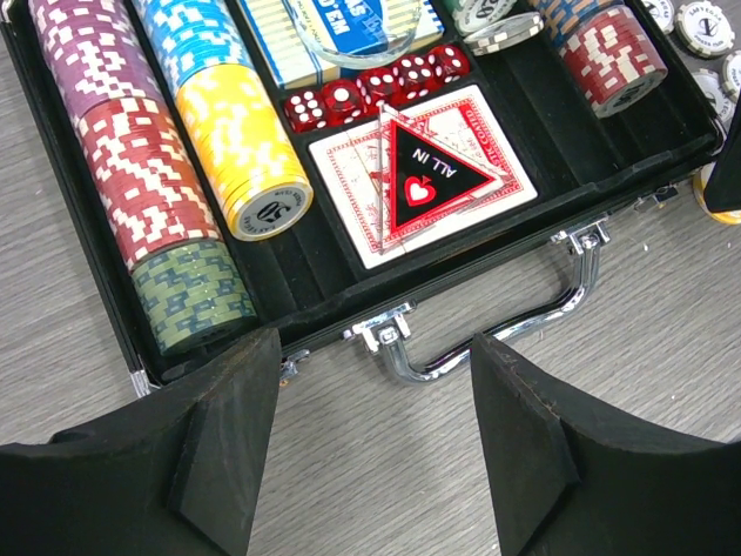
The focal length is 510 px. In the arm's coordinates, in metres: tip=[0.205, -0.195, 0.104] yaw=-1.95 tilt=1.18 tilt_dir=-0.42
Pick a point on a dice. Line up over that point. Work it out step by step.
Dice: pixel (446, 59)
Where the gripper would land: (353, 381)
Error right in the picture: about 0.041 m
Error up in the picture: about 0.155 m
Picture right, in the arm's axes = (cos(yaw), sin(yaw)) = (cos(-1.95), sin(-1.95)) = (-0.370, -0.929)
Picture up, in the arm's axes = (-sin(yaw), cos(yaw)) = (0.929, -0.370)
Move = error right * picture right + error up * picture up = 0.041 * (-0.370, -0.929) + 0.155 * (0.929, -0.370) = (0.129, -0.095) m
New position = tip + move = (0.205, -0.195) + (0.129, -0.095) = (0.334, -0.290) m
Length of the move = sqrt(0.129^2 + (-0.095)^2) = 0.160 m
Lined up before the move (within 0.02 m)? 0.160 >= 0.02, so no
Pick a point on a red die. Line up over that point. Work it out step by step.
Red die: pixel (343, 94)
Where the gripper would land: (353, 381)
Error right in the picture: about -0.009 m
Error up in the picture: about 0.130 m
Picture right, in the arm's axes = (cos(yaw), sin(yaw)) = (cos(-1.95), sin(-1.95)) = (-0.370, -0.929)
Picture up, in the arm's axes = (-sin(yaw), cos(yaw)) = (0.929, -0.370)
Move = error right * picture right + error up * picture up = -0.009 * (-0.370, -0.929) + 0.130 * (0.929, -0.370) = (0.124, -0.040) m
New position = tip + move = (0.205, -0.195) + (0.124, -0.040) = (0.329, -0.235) m
Length of the move = sqrt(0.124^2 + (-0.040)^2) = 0.130 m
Lined up before the move (within 0.02 m)? 0.130 >= 0.02, so no
